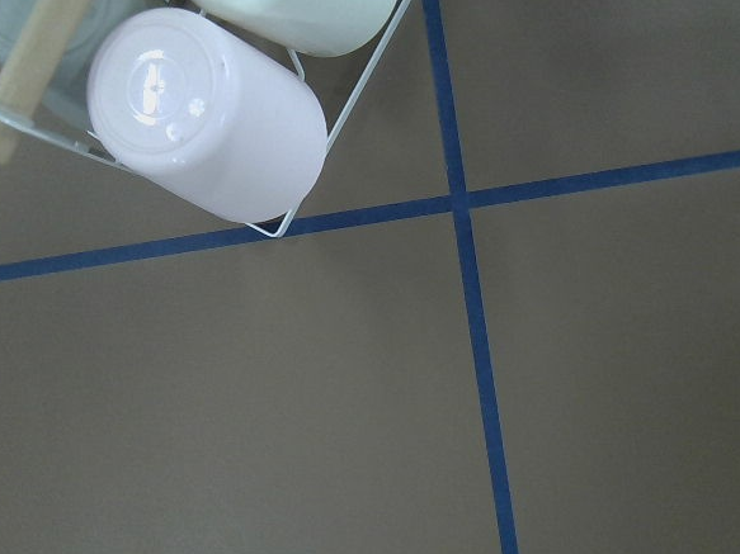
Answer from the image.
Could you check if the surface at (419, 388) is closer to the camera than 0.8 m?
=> Yes
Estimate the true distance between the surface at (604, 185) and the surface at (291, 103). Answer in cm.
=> About 20.3 cm apart.
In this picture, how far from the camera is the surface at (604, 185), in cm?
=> The surface at (604, 185) sits about 34.8 cm away.
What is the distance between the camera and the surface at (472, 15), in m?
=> Depth: 0.350 m.
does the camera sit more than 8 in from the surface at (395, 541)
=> Yes
